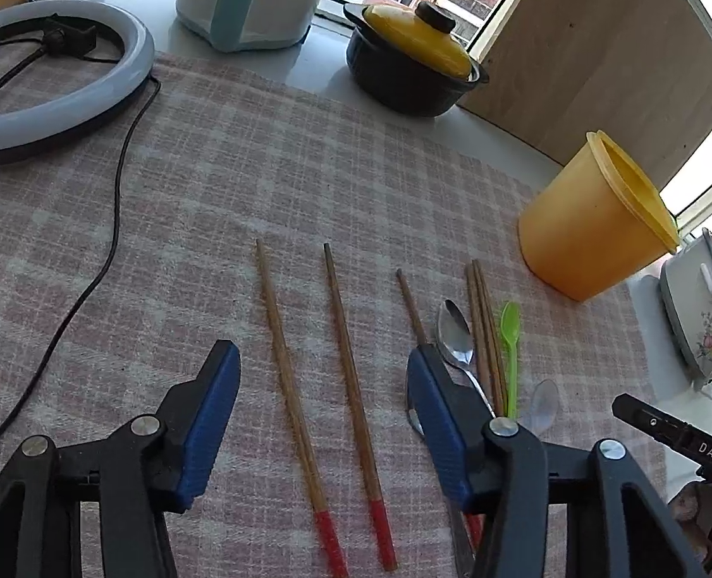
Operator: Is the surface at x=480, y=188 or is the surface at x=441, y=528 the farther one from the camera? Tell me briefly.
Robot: I'd go with the surface at x=480, y=188.
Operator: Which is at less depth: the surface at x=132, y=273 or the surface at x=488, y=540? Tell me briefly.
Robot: The surface at x=488, y=540 is nearer the lens.
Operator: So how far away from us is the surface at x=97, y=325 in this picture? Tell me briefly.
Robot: 0.181 m, roughly.
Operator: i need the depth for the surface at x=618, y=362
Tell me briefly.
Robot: The depth is 0.393 m.
